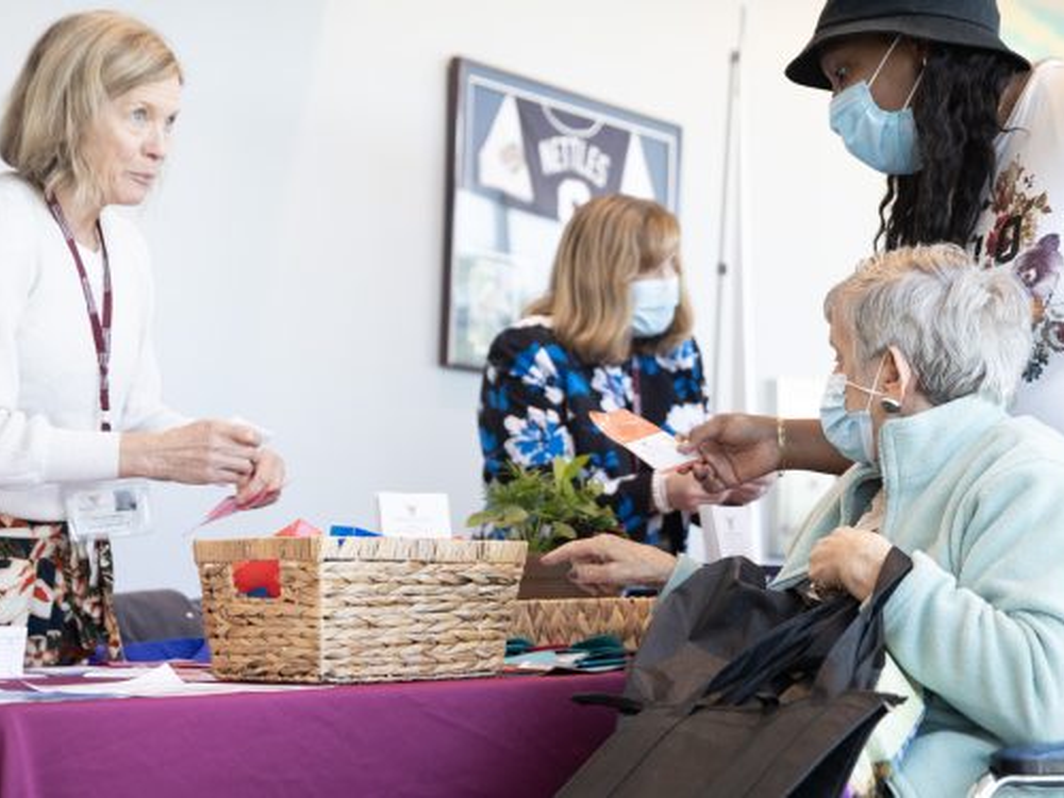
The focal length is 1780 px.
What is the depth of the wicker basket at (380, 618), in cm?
197.2
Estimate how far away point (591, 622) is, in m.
2.432
